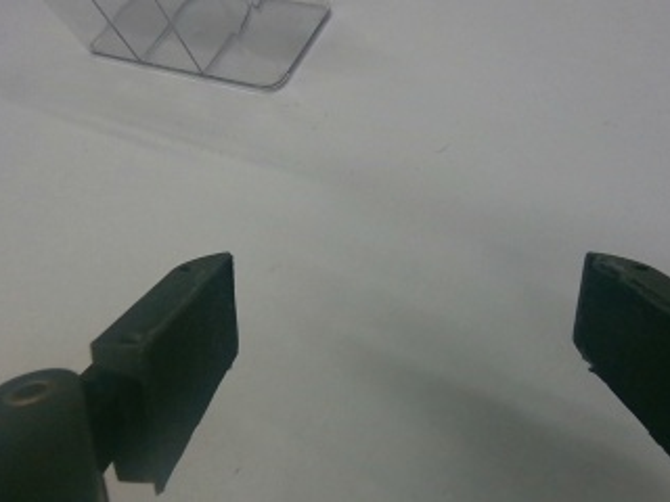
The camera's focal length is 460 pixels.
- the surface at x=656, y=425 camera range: 71 mm.
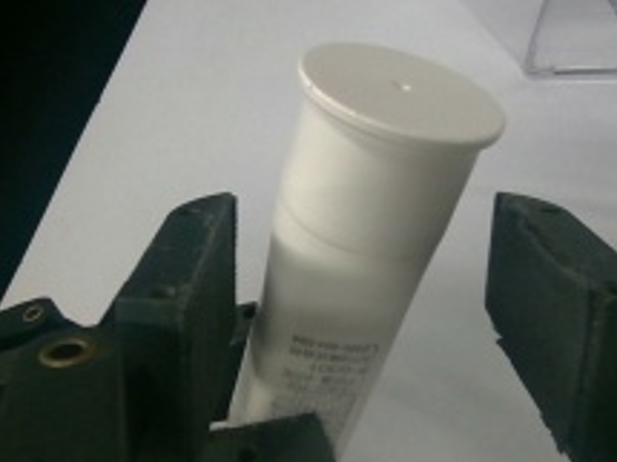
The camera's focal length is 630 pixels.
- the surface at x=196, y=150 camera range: 341 mm.
